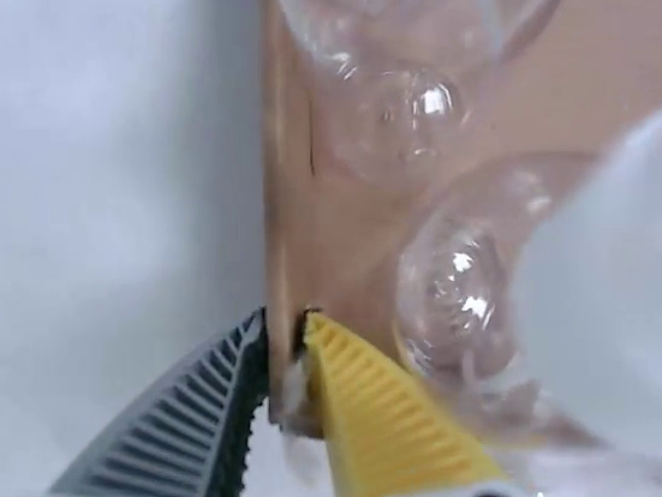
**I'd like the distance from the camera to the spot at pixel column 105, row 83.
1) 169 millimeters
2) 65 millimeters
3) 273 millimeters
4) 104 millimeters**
1

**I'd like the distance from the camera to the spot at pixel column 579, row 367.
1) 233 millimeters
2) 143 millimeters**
2

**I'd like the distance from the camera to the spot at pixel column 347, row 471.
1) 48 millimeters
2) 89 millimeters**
2

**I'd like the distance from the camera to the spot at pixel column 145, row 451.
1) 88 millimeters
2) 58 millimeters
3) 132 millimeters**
1

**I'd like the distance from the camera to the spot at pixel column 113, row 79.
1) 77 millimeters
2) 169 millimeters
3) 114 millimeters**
2

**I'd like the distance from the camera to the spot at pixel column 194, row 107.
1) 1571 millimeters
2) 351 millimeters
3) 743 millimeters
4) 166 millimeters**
4

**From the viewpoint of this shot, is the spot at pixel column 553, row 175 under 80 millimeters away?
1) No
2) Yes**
1

